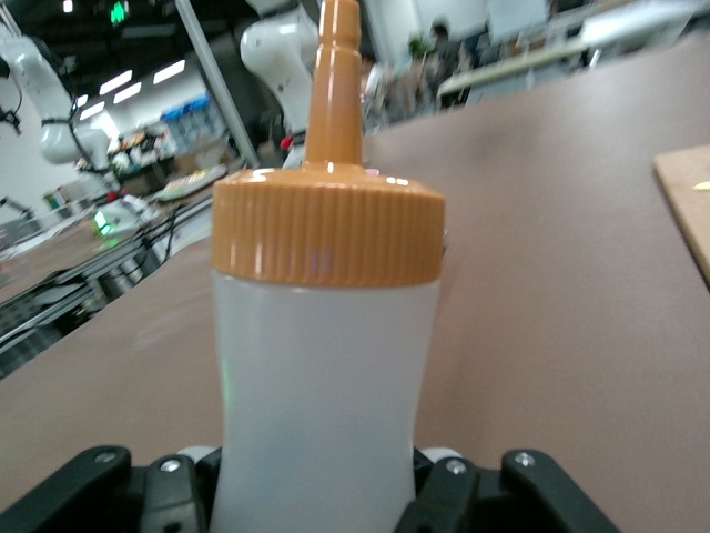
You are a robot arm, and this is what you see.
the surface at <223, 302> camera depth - 3.2 in
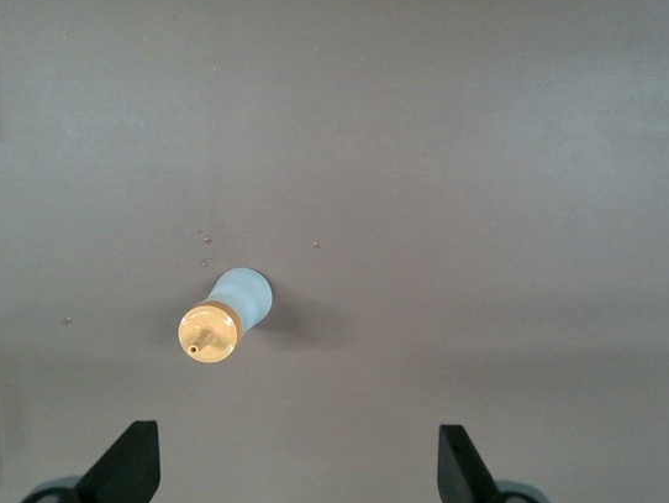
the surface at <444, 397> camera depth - 23.2 in
